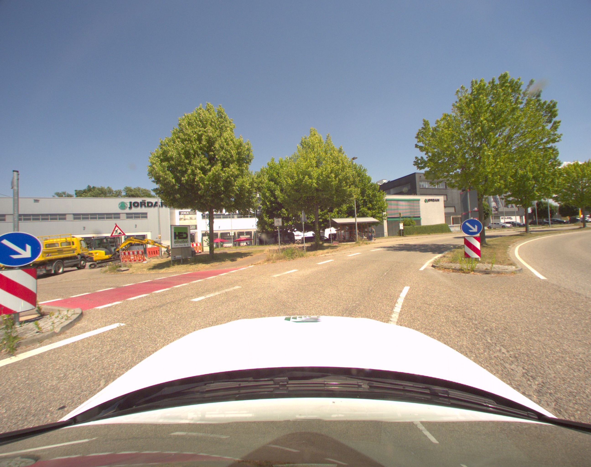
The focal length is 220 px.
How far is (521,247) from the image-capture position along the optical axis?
1374 centimetres

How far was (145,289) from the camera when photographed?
7131mm

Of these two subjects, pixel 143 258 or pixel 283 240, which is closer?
pixel 143 258

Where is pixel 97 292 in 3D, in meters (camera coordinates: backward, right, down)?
(-7.30, -6.68, 1.97)

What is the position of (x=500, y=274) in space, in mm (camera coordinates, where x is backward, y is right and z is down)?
(-6872, 6240, 1308)

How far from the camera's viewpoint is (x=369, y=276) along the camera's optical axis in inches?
286

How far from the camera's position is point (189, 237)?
14.7 metres

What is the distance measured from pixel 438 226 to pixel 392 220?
22.3ft

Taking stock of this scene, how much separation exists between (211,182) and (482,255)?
13441mm

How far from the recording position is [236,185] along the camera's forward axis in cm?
1332

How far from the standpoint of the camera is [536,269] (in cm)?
729

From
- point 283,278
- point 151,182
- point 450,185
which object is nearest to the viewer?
point 283,278

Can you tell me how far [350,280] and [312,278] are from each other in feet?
4.12

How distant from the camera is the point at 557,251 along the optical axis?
11517 mm

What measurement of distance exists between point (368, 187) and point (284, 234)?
1205 cm

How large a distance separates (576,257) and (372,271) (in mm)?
9418

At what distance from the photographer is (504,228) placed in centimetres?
4006

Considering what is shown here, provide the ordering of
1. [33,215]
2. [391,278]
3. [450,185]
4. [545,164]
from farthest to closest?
[33,215]
[545,164]
[450,185]
[391,278]

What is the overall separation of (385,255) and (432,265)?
3630 mm

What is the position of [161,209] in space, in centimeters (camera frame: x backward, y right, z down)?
(-4233, -2651, -423)

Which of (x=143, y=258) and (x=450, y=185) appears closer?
(x=450, y=185)

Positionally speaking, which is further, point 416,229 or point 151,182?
point 416,229

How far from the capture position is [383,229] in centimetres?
3720
